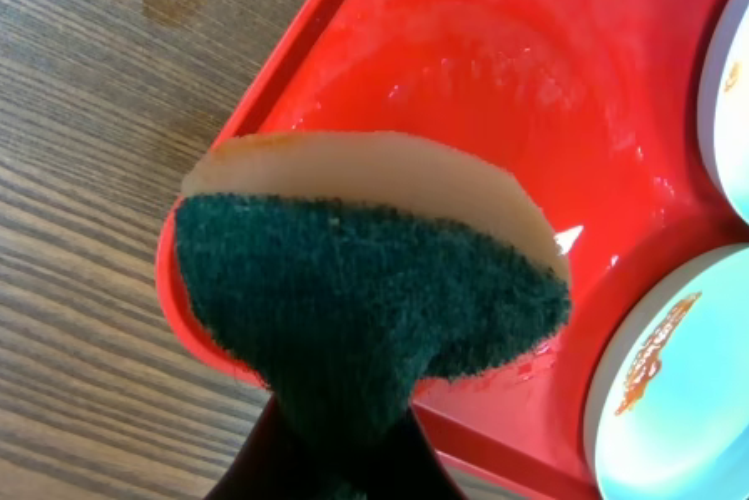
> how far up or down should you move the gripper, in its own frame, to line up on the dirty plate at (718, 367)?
Shift 0.162 m down.
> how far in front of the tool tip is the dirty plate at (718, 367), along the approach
The dirty plate at (718, 367): 0.178 m.
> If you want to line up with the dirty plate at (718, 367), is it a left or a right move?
Right, I think.
